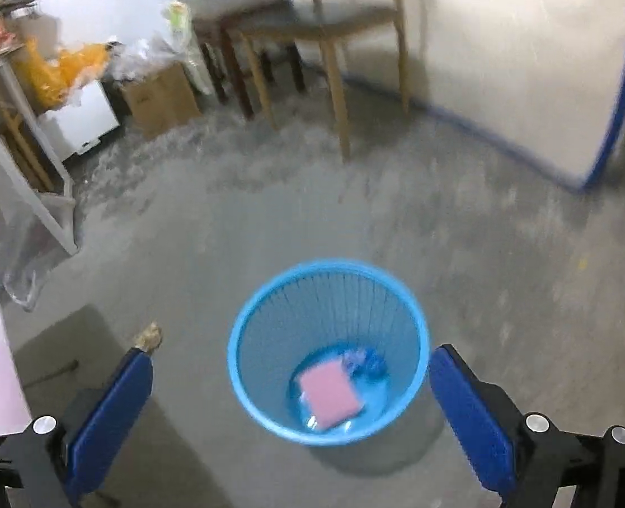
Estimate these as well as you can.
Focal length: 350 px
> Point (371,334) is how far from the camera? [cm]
It's 54.0 cm away.
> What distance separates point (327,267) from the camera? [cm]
Looks like 47.6 cm.
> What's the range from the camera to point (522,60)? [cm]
Maybe 71.5 cm.
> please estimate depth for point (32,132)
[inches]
The camera is 41.8 in from point (32,132).
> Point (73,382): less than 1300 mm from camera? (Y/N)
Y
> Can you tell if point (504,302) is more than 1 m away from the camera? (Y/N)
N
